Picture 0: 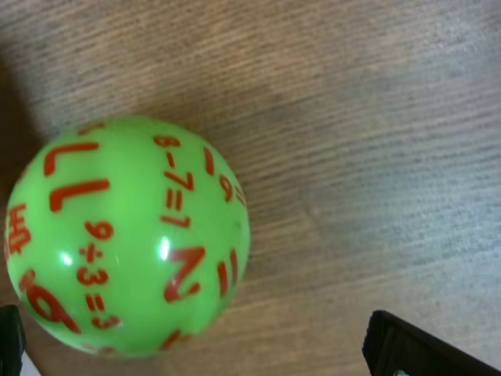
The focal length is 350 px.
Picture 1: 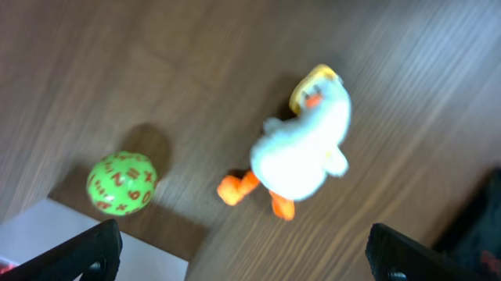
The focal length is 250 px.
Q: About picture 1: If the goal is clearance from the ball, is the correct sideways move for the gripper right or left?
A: right
